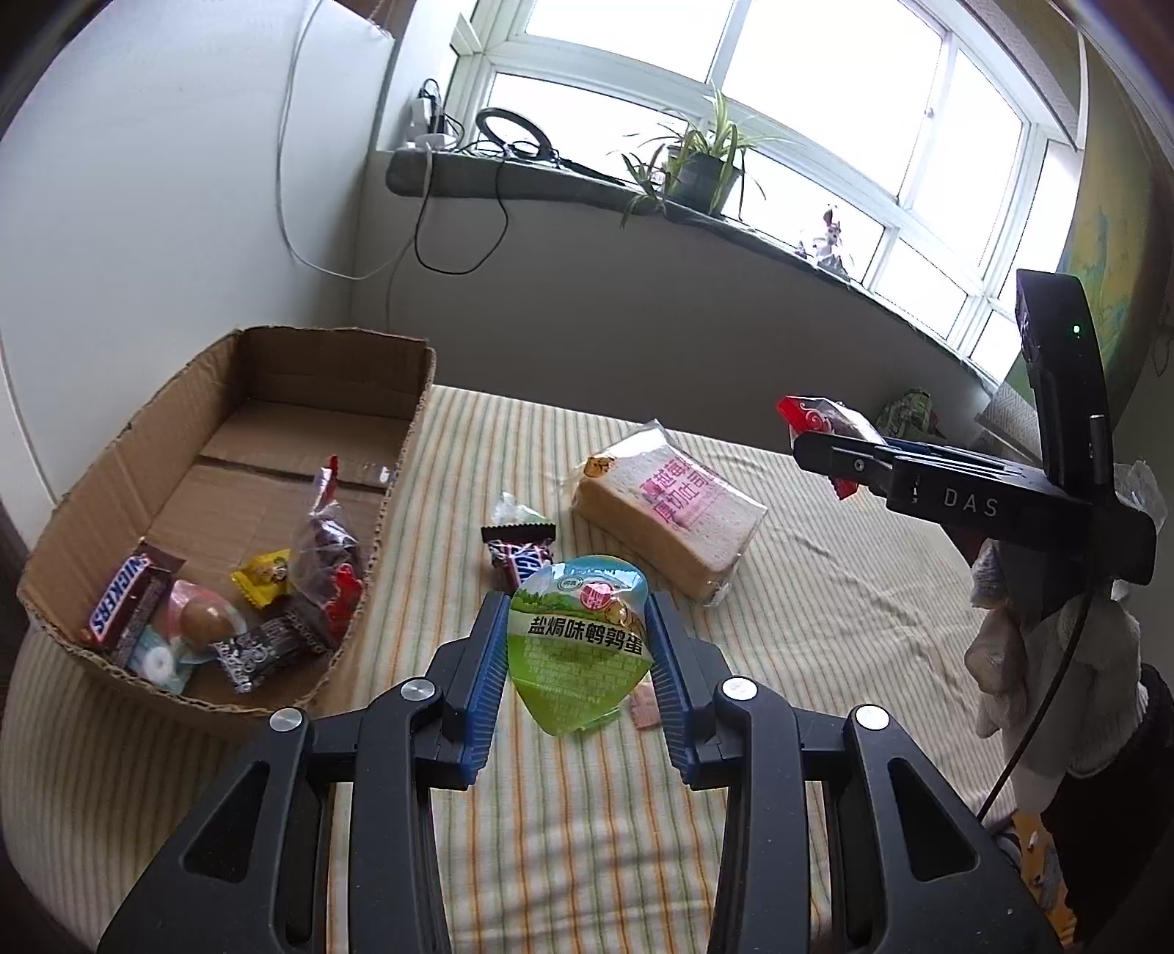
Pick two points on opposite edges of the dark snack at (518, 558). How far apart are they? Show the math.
True size ≈ 3.1 cm
Edge pixels: (492, 561), (551, 555)
Apparent size = √((551 - 492)² + (561 - 555)²) = 59 px
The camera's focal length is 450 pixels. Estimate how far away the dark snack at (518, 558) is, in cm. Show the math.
Distance = focal length × true size / apparent size = 450 × 3.1 / 59 = 23.6 cm
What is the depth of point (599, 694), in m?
0.095
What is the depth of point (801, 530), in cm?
34.4
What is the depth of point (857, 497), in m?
0.419
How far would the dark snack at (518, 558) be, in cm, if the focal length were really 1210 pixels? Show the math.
Distance = focal length × true size / apparent size = 1210 × 3.1 / 59 = 63.6 cm
